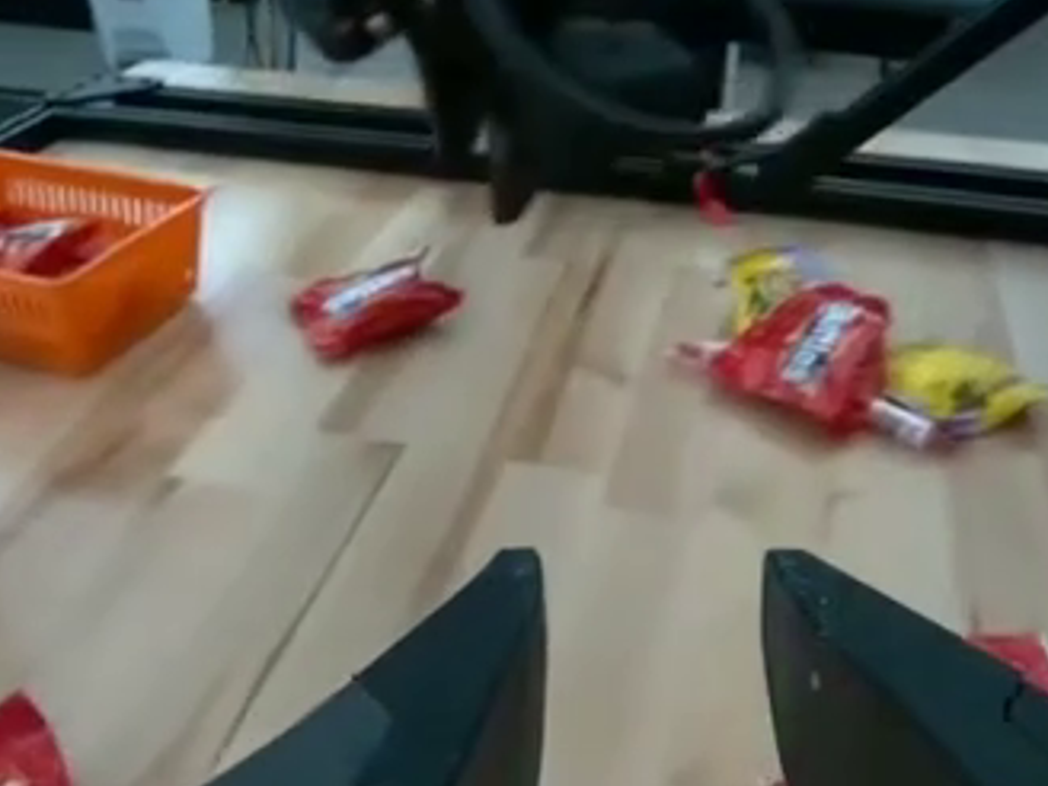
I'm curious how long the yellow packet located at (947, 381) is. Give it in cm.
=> approx. 6.0 centimetres
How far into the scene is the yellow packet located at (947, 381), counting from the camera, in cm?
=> approx. 46.0 centimetres
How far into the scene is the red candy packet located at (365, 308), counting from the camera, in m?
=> approx. 0.505 metres
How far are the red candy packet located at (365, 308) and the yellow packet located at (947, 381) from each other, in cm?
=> approx. 27.3 centimetres
